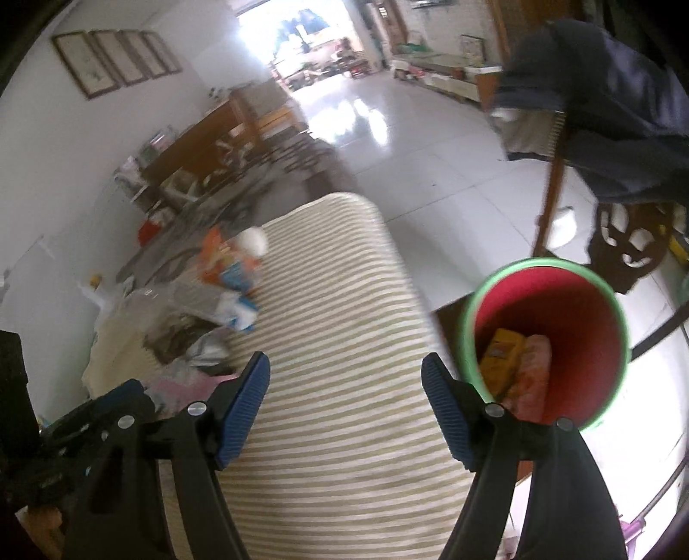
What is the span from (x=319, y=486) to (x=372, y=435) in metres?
0.07

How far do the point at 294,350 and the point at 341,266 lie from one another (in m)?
0.11

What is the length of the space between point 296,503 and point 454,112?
2.66 meters

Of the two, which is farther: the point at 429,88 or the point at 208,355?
the point at 429,88

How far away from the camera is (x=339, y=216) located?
36.0 centimetres

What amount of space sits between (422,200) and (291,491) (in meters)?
1.46

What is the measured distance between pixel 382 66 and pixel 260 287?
5.06 metres

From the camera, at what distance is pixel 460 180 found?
136.5 cm

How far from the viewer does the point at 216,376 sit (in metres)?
0.24

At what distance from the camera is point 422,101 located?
2.17 metres

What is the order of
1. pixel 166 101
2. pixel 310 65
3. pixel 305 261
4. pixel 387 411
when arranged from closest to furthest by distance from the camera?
pixel 387 411 < pixel 305 261 < pixel 166 101 < pixel 310 65

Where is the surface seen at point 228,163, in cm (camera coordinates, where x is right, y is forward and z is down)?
(-36.0, 68.6, -38.7)

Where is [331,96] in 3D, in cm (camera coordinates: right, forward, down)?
(-21.0, 324.5, -294.0)

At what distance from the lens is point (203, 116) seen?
2.10m

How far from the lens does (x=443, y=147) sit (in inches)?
63.11

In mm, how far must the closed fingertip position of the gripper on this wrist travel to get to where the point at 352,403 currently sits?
112

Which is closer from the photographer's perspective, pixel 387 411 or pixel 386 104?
pixel 387 411

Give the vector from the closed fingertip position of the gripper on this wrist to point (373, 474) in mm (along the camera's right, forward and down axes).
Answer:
(22, 49, 115)

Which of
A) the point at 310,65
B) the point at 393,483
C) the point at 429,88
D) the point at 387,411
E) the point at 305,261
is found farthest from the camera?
the point at 310,65

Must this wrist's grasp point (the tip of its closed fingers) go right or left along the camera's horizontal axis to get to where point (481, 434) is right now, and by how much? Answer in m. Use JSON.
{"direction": "right", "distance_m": 0.042}

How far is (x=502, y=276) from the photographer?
0.31 meters

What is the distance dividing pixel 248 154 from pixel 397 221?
900mm

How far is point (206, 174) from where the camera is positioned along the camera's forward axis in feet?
2.27

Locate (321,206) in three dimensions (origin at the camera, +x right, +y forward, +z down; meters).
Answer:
(-0.037, 0.389, -0.127)

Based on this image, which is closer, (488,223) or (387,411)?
(387,411)

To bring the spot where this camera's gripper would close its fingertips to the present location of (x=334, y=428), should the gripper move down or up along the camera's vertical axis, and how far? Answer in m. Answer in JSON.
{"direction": "down", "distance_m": 0.088}

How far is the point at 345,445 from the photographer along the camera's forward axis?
202 mm
